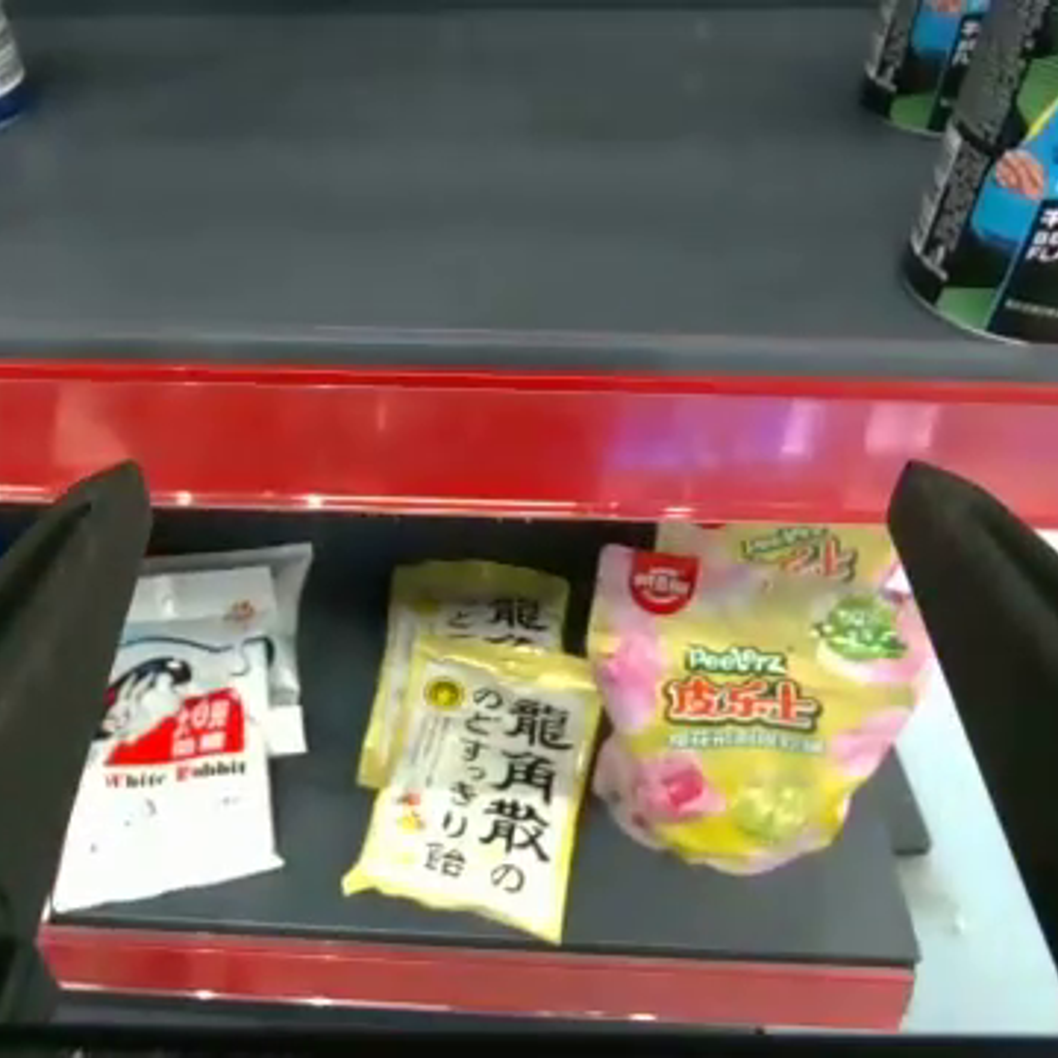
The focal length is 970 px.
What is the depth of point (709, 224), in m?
0.313
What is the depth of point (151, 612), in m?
0.678
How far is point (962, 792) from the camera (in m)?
1.184
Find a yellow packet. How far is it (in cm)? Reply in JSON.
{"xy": [465, 850], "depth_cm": 59.1}
